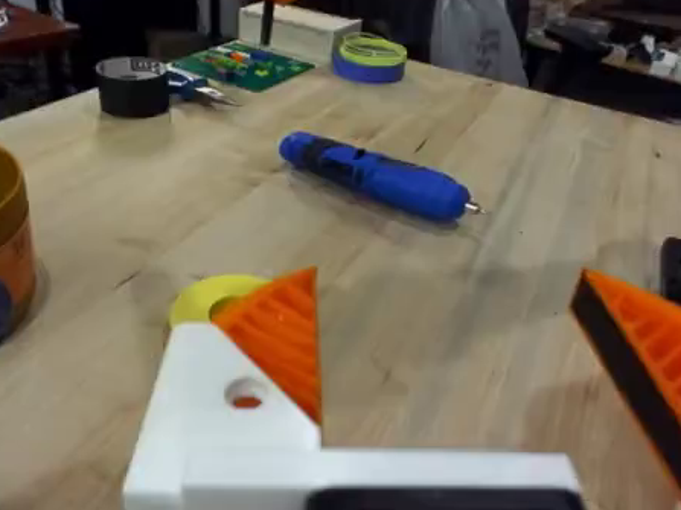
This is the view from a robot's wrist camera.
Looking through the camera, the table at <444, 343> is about 41.1 centimeters away.
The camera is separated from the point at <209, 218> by 51.1 centimeters.
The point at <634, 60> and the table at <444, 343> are 152.8 centimeters apart.
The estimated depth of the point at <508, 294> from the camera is 46.8 centimeters.
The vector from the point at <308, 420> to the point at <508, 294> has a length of 36.9 centimeters.
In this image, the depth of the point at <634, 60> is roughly 159.4 centimeters.
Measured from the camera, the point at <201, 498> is 10.1 centimeters away.
